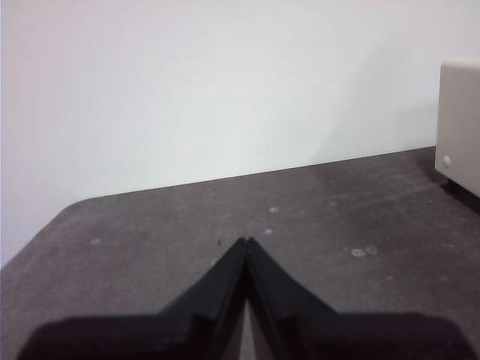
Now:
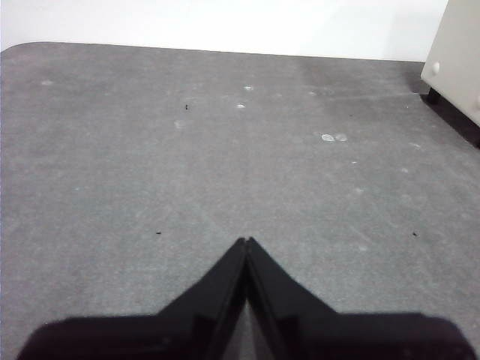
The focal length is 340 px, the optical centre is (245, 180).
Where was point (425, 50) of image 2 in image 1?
[432, 135]
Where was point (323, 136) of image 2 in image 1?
[353, 252]
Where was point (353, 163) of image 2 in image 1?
[389, 279]
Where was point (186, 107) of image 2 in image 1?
[219, 243]
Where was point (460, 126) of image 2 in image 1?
out of view
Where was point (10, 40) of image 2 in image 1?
[61, 202]
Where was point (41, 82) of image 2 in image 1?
[90, 242]
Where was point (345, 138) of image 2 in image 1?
[375, 250]
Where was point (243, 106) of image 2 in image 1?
[271, 231]
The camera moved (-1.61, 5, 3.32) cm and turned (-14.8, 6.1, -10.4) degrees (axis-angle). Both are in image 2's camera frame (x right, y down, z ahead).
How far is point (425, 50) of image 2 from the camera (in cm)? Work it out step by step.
Match in image 1: (432, 135)
Lens distortion: small
Without the rotation = (432, 135) rotated by (14.8, -6.1, 10.4) degrees = (409, 78)
Disparity in y = 78 - 50 = 28 px
Pixels from centre = 78 - 180 = -102 px
Depth = (focal length · move down - pixels from centre · move ahead) / disparity = (340 · 5 - (-102) · 3.32) / 28 = (1700 - (-338.64)) / 28 = 2038.64 / 28 = 72.8 cm
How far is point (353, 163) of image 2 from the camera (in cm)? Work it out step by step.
Match in image 1: (389, 279)
Lens distortion: small
Without the rotation = (389, 279) rotated by (14.8, -6.1, 10.4) degrees = (332, 206)
Disparity in y = 206 - 163 = 43 px
Pixels from centre = 206 - 180 = 26 px
Depth = (focal length · move down - pixels from centre · move ahead) / disparity = (340 · 5 - 26 · 3.32) / 43 = (1700 - 86.32) / 43 = 1613.68 / 43 = 37.5 cm
